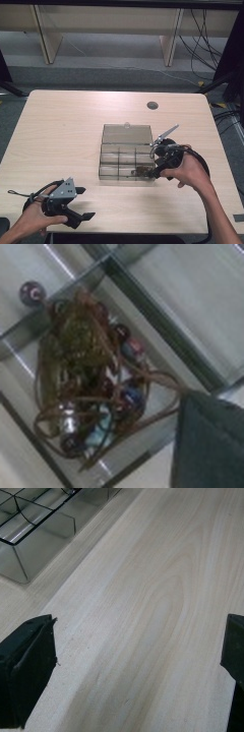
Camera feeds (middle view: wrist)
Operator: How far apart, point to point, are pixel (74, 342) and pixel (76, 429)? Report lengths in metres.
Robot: Estimated: 0.030 metres.
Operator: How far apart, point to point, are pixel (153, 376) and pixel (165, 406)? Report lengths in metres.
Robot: Estimated: 0.012 metres.
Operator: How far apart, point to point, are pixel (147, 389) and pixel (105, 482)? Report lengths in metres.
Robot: Estimated: 0.039 metres.
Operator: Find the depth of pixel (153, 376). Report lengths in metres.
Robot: Roughly 0.191 metres.
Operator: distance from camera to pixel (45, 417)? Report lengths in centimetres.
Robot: Maybe 17.8 centimetres.
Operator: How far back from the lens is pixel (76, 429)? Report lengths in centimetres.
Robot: Somewhere near 17.0 centimetres.
